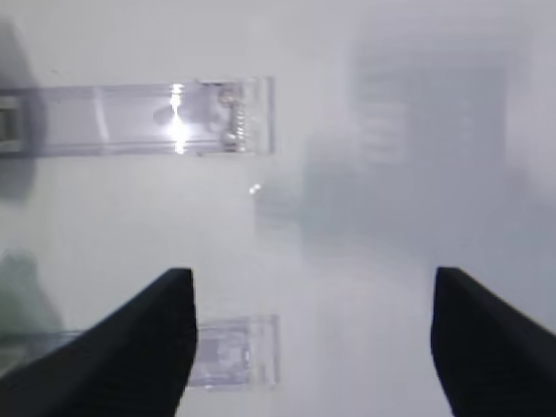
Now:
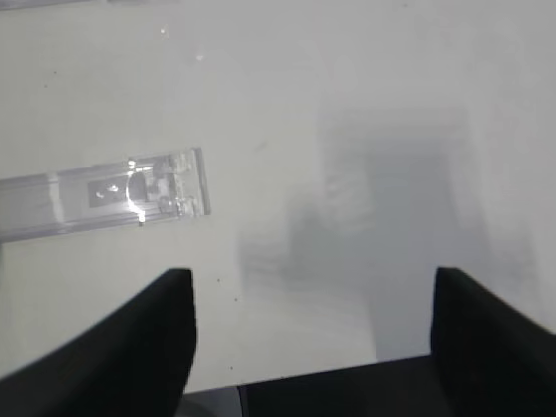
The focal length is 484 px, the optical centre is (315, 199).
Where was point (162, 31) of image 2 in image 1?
[252, 194]
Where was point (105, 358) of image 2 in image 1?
on the gripper
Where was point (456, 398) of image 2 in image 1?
on the gripper
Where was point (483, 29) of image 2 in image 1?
out of view
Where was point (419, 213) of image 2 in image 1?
hidden
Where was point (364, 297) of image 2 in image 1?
out of view
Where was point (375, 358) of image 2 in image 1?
out of view
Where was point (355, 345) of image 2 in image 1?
out of view
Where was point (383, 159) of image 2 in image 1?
hidden
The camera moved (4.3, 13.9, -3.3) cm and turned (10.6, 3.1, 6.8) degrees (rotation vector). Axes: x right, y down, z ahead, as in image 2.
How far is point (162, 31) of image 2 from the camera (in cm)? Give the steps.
Same point in image 1: (252, 194)
Lens distortion: small
Without the rotation = (252, 194) rotated by (-10.6, -3.1, -6.8) degrees = (229, 294)
Shift in y = 294 - 31 = 263 px
Pixels from centre = 294 - 199 = 95 px
Depth = (focal length * move down - pixels from centre * move ahead) / shift = (484 * 13.9 - 95 * (-3.3)) / 263 = (6727.6 - (-313.5)) / 263 = 7041.1 / 263 = 26.8 cm
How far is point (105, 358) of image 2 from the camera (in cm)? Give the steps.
Same point in image 1: it moves with the camera, so can't triangulate
Estimated depth ~ 7.7 cm
